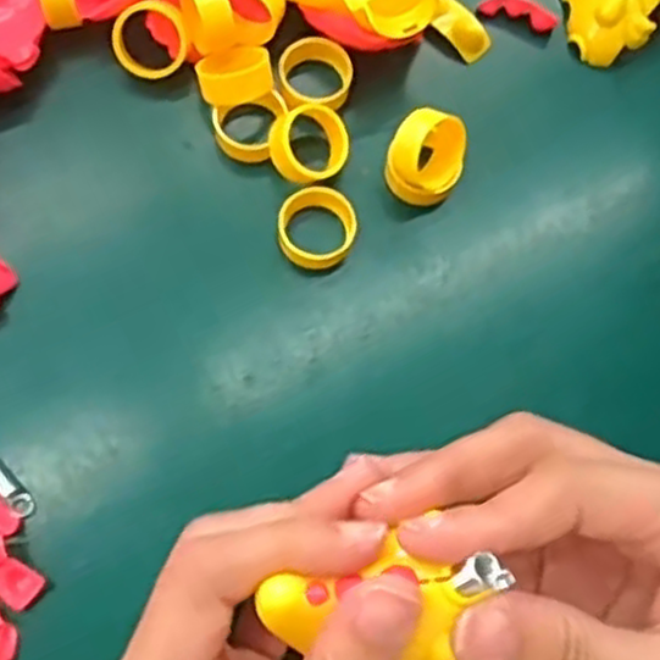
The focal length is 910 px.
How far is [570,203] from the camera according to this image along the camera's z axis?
318 mm

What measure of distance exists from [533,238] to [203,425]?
5.06 inches

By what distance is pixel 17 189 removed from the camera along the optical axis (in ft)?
0.998

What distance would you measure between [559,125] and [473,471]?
0.523 feet

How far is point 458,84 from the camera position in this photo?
0.330 m

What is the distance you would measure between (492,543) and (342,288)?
11.8 centimetres

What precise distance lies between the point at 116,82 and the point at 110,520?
0.490 ft

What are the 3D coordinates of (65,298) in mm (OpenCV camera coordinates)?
(-88, -11, 299)

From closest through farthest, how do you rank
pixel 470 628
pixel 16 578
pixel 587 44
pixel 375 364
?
pixel 470 628 → pixel 16 578 → pixel 375 364 → pixel 587 44

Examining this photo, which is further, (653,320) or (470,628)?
(653,320)

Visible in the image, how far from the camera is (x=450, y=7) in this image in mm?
326

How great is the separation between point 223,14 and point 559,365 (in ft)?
0.536

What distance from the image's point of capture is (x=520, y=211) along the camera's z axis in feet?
1.035

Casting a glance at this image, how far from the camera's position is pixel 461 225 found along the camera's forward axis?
0.312 m

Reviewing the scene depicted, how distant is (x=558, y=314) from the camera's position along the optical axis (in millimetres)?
310

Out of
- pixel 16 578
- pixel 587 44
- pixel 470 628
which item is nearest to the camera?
pixel 470 628

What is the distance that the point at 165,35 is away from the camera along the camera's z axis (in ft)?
0.992

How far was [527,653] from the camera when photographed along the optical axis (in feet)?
0.685

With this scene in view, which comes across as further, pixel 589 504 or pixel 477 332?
pixel 477 332

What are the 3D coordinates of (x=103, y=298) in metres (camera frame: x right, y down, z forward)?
(-0.076, -0.011, 0.300)

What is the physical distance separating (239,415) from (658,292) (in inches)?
5.92

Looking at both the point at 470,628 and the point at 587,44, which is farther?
the point at 587,44

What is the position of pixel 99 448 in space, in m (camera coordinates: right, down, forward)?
(-0.071, 0.037, 0.281)
